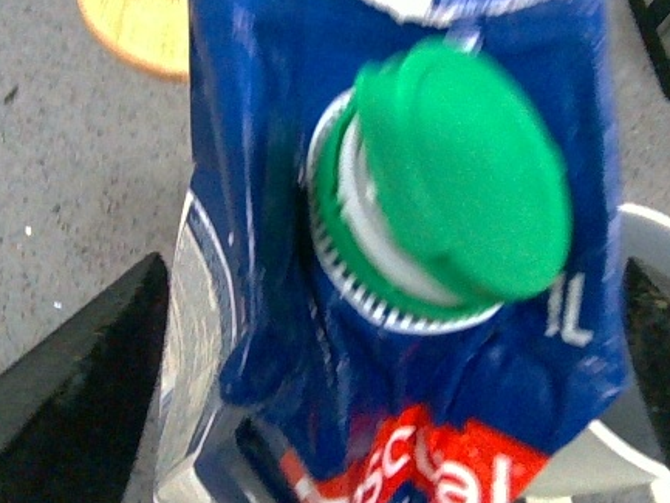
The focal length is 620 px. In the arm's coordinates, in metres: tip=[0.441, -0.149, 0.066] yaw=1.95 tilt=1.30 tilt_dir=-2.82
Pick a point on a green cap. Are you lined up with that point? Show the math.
Green cap: pixel (457, 174)
Spot straight below the gripper: (394, 278)
Error right in the image ≈ -0.008 m, after correcting for the viewing angle (in raw pixels, the point is right of the landing spot)
Error up in the image ≈ -0.016 m, after correcting for the viewing angle (in raw pixels, the point is above the landing spot)
Image right, in the arm's axes = (cos(yaw), sin(yaw)) = (cos(1.95), sin(1.95)) = (-0.370, 0.929)
Image up, in the arm's axes = (-sin(yaw), cos(yaw)) = (-0.929, -0.370)
Move = error right × image right + error up × image up = -0.008 × (-0.370, 0.929) + (-0.016) × (-0.929, -0.370) = (0.018, -0.002) m
Goal = tip + move = (0.441, -0.149) + (0.018, -0.002) = (0.459, -0.151) m
Distance to move = √(0.018² + (-0.002)²) = 0.018 m
Lined up (within 0.02 m)? 0.018 < 0.02, so yes
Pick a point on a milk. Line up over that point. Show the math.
Milk: pixel (304, 95)
Spot straight below the gripper: (394, 278)
Error right in the image ≈ -0.022 m
Error up in the image ≈ -0.002 m
Image right, in the arm's axes = (cos(yaw), sin(yaw)) = (cos(1.95), sin(1.95)) = (-0.370, 0.929)
Image up, in the arm's axes = (-sin(yaw), cos(yaw)) = (-0.929, -0.370)
Move = error right × image right + error up × image up = -0.022 × (-0.370, 0.929) + (-0.002) × (-0.929, -0.370) = (0.010, -0.020) m
Goal = tip + move = (0.441, -0.149) + (0.010, -0.020) = (0.451, -0.169) m
Distance to move = √(0.010² + (-0.020)²) = 0.022 m
Lined up to begin with (within 0.02 m)? 0.022 ≥ 0.02, so no
